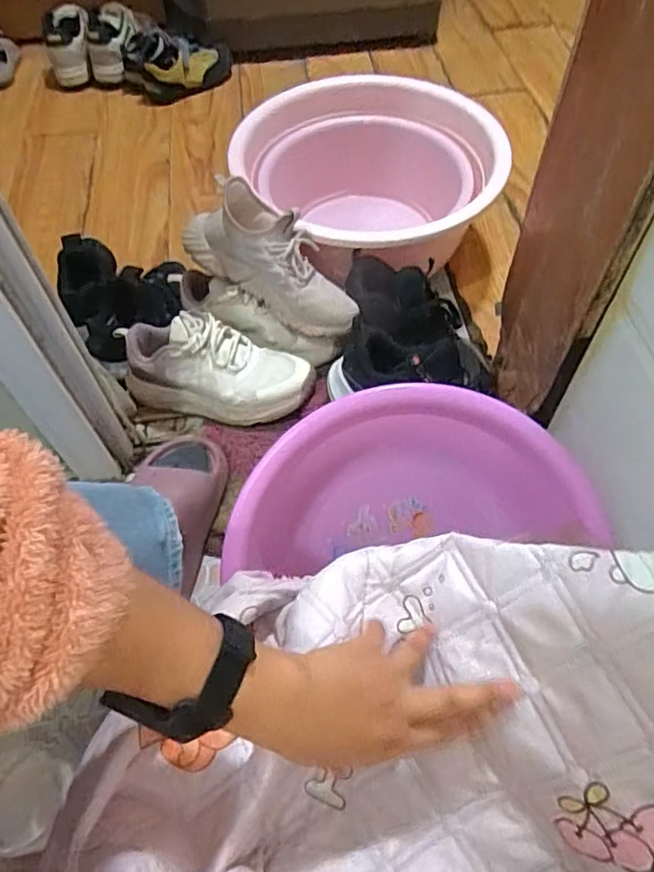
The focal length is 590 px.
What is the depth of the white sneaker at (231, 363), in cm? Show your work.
Edges: (125, 346), (313, 386)
Physical span across the view ≈ 24.6 cm
Span in the image = √((313 − 125)² + (386 − 346)²) = 192 px
Depth = focal length × physical span / span in the image = 590 × 24.6 / 192 = 75.6 cm
